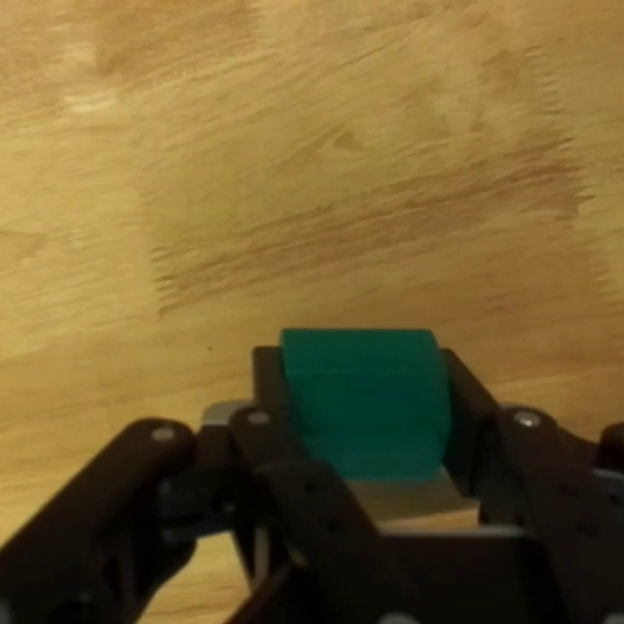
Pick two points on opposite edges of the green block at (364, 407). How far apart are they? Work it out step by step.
Real span ≈ 3.7 cm
Opposite edges: (364, 329), (364, 479)
Span in the image = 479 - 329 = 150 px
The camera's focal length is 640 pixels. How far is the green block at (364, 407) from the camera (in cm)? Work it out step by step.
Depth = focal length × real span / span in the image = 640 × 3.7 / 150 = 15.8 cm
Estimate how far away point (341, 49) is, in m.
0.208
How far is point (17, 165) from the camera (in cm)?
21.6
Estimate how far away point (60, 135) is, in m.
0.216
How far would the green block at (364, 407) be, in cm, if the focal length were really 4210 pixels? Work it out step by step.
Depth = focal length × real span / span in the image = 4210 × 3.7 / 150 = 103.8 cm
